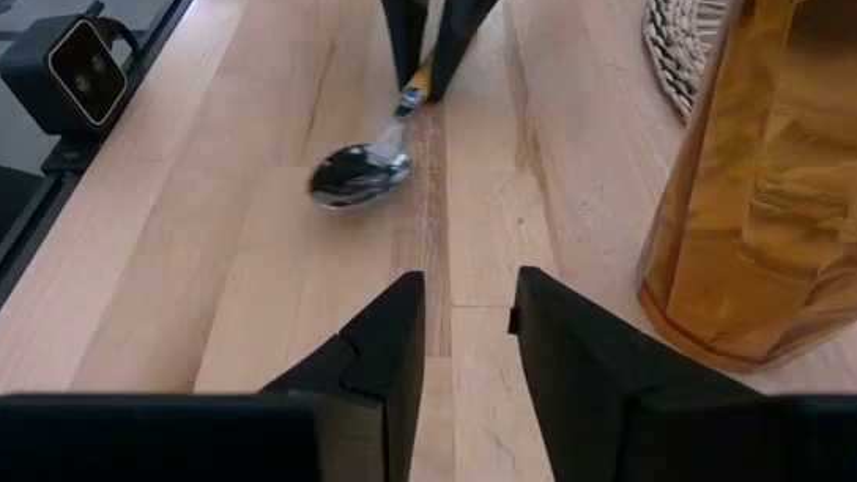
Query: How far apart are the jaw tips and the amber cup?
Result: 95 mm
